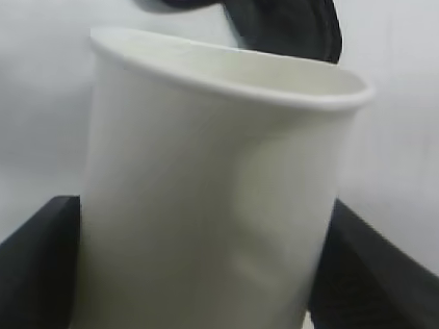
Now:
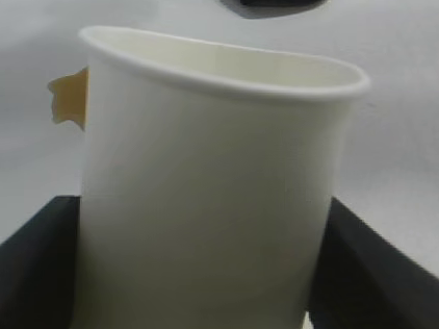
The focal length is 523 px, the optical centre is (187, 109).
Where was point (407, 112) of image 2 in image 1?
[366, 204]
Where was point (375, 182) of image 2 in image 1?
hidden
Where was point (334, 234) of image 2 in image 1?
on the gripper
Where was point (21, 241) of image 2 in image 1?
on the gripper
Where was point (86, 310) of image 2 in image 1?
on the gripper
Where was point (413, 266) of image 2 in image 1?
on the gripper
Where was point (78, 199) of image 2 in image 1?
on the gripper
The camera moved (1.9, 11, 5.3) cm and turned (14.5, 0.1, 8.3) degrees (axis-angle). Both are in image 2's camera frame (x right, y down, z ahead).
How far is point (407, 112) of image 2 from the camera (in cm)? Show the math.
Same point in image 1: (366, 204)
Lens distortion: small
Corrected for the turn = (366, 204) rotated by (-14.5, -0.1, -8.3) degrees = (401, 320)
Shift in y = 320 − 112 = 208 px
Pixels from centre = 320 − 109 = 211 px
Depth = (focal length × move down − pixels from centre × move ahead) / shift = (523 × 11 − 211 × 5.3) / 208 = (5753 − 1118.3) / 208 = 4634.7 / 208 = 22.3 cm
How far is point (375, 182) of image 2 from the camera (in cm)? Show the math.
Same point in image 1: hidden, so can't triangulate
Estimated depth ≈ 19.3 cm
